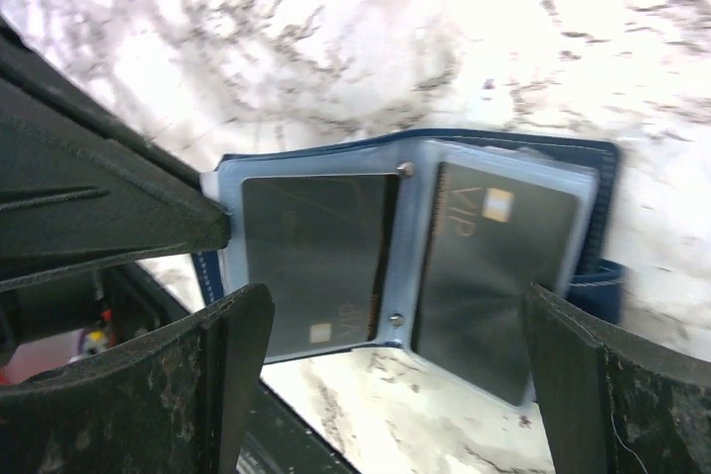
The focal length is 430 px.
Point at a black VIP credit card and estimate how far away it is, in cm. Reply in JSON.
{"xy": [317, 217], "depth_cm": 15.2}
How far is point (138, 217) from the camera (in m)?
0.13
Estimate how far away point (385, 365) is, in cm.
21.5
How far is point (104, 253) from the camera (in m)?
0.13
